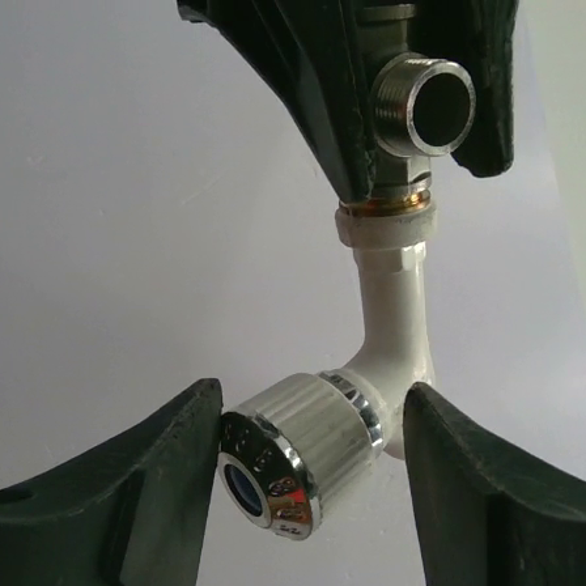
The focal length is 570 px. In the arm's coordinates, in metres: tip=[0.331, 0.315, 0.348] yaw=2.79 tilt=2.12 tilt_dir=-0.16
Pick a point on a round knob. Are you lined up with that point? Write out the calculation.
Round knob: pixel (301, 444)
Spot straight below the gripper: (308, 389)
Gap right in the picture ≈ 0.014 m
Gap up in the picture ≈ 0.001 m
Picture right, in the arm's axes = (cos(yaw), sin(yaw)) = (cos(2.79), sin(2.79)) = (-0.939, 0.344)
Picture up, in the arm's axes = (-sin(yaw), cos(yaw)) = (-0.344, -0.939)
Move = gap right * picture right + gap up * picture up = 0.014 * (-0.939, 0.344) + 0.001 * (-0.344, -0.939) = (-0.013, 0.004) m
New position = tip + move = (0.331, 0.315) + (-0.013, 0.004) = (0.318, 0.319) m
Distance to move = sqrt((-0.013)^2 + 0.004^2) = 0.014 m
Lined up (within 0.02 m)? 0.014 < 0.02, so yes
